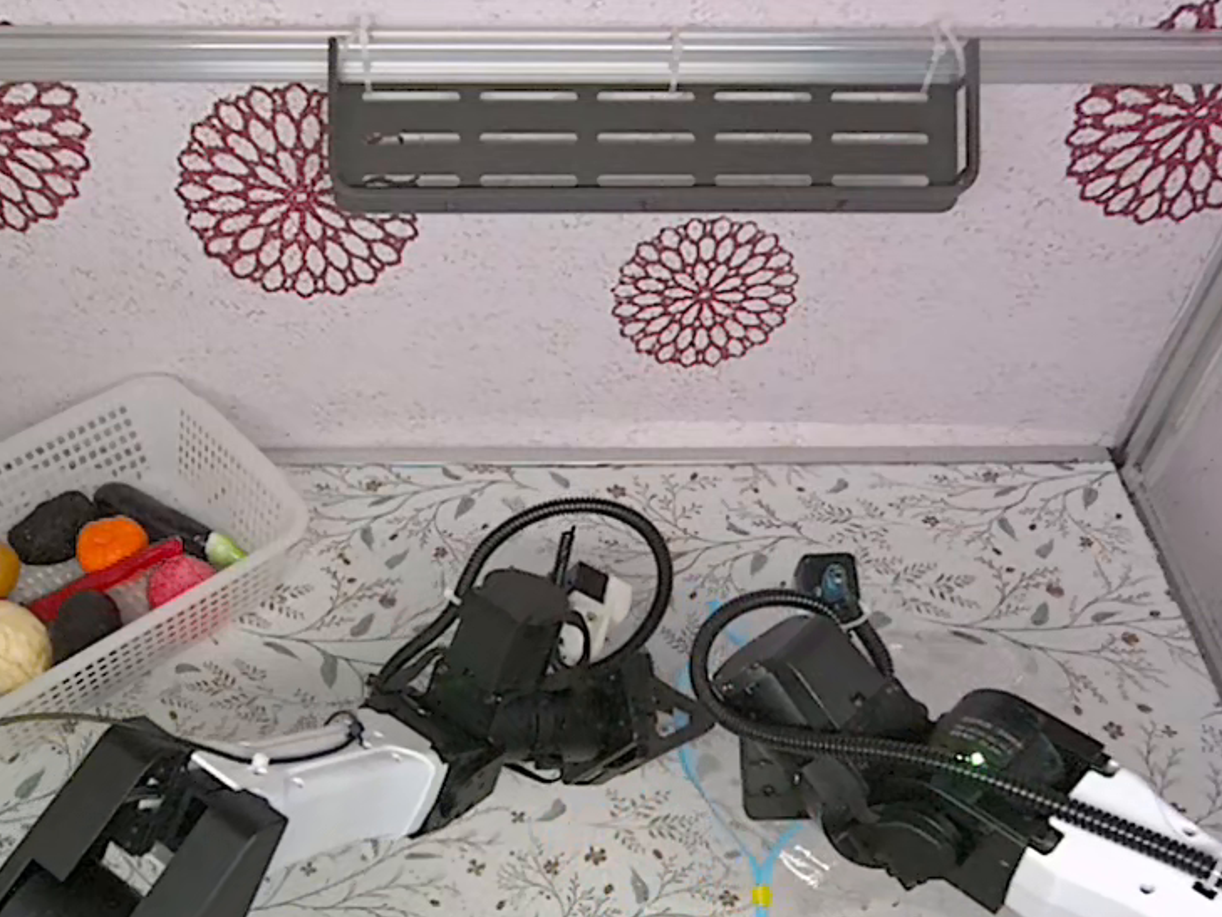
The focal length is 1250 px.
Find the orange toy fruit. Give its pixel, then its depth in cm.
(113, 542), 110.5 cm
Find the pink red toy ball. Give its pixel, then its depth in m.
(175, 579), 1.054 m
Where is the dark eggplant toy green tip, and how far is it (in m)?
(165, 522), 1.143 m
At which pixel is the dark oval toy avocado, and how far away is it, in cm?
(84, 617), 104.2 cm
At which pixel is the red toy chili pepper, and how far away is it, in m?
(104, 575), 1.078 m
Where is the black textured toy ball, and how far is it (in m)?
(46, 535), 1.106 m
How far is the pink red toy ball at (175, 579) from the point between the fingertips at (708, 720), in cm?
46.4
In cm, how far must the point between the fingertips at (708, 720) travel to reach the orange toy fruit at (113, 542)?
55.1
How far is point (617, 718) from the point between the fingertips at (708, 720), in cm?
10.6
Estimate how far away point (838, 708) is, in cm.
57.0
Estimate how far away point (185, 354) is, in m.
1.183
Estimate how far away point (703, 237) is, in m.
1.099
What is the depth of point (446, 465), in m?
1.240
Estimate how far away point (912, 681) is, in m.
1.075
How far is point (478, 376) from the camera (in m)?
1.217
